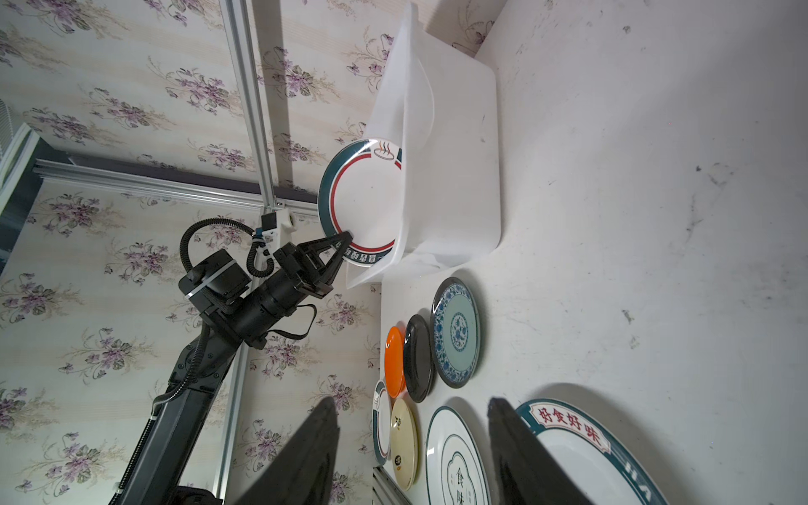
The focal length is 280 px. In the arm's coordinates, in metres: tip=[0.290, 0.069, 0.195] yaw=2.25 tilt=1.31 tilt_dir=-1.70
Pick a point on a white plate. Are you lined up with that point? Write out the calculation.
White plate: pixel (455, 472)
Spot straight below the gripper: (731, 388)
Error right in the image ≈ -0.329 m
Error up in the image ≈ -0.140 m
Image right, in the arm's axes = (cos(yaw), sin(yaw)) = (cos(2.25), sin(2.25)) = (-0.628, 0.778)
Image up, in the arm's axes = (-sin(yaw), cos(yaw)) = (-0.778, -0.628)
Move = error right * image right + error up * image up = -0.329 * (-0.628, 0.778) + (-0.140) * (-0.778, -0.628) = (0.316, -0.168) m
Target = tip + move = (0.290, 0.069) + (0.316, -0.168) = (0.606, -0.099) m
Length of the move = sqrt(0.316^2 + (-0.168)^2) = 0.358 m
Lined up (within 0.02 m)? 0.358 >= 0.02, so no
